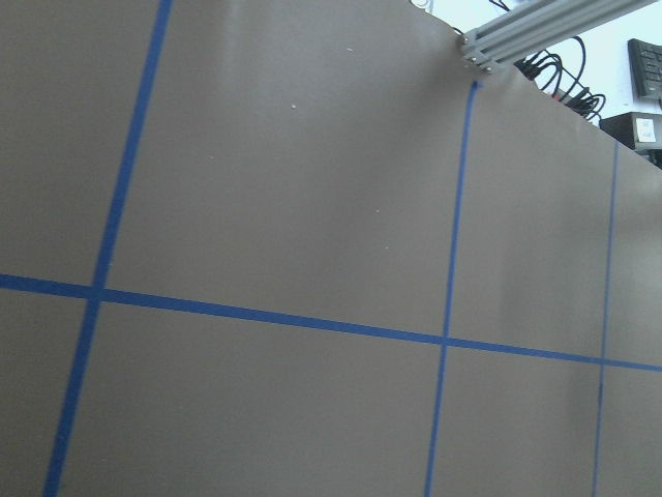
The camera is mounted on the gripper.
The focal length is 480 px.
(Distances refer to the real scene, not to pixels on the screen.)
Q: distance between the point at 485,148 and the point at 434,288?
8.4 inches
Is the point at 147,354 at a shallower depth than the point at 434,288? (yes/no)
yes
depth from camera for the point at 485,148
25.8 inches
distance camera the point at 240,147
17.9 inches
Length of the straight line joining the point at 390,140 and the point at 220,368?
12.4 inches
